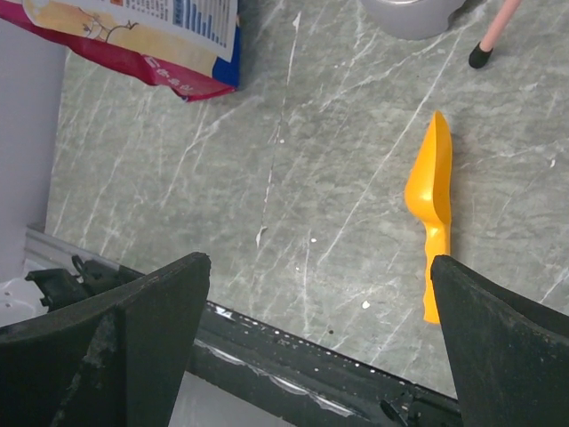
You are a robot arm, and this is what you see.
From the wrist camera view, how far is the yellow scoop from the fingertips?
Roughly 269mm
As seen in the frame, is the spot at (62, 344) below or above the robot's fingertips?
Below
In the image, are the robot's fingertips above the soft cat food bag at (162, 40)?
No
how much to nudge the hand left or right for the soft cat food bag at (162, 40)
Left: 186mm
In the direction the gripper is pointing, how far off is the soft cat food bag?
Roughly 337mm
